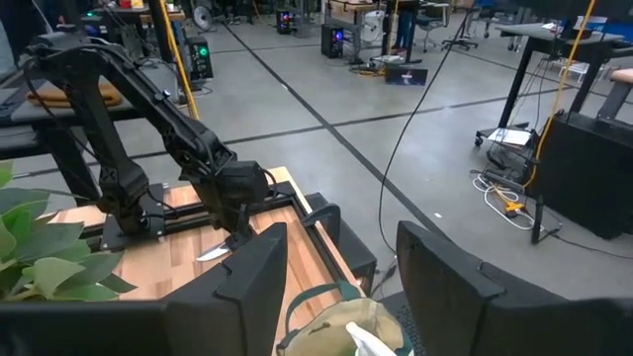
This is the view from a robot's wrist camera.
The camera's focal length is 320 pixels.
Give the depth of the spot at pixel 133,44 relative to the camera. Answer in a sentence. The camera is 3.29 m from the spot at pixel 133,44.
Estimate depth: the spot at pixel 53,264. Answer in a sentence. It's about 0.15 m away.
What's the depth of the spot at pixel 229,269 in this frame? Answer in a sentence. The spot at pixel 229,269 sits about 0.07 m away.
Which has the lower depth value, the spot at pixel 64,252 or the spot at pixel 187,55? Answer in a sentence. Pretty sure it's the spot at pixel 64,252.
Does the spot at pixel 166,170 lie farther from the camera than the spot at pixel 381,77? No
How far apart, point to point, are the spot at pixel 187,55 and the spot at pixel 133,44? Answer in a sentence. That's roughly 0.91 m.
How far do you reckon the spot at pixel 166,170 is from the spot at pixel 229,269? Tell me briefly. Approximately 2.66 m.
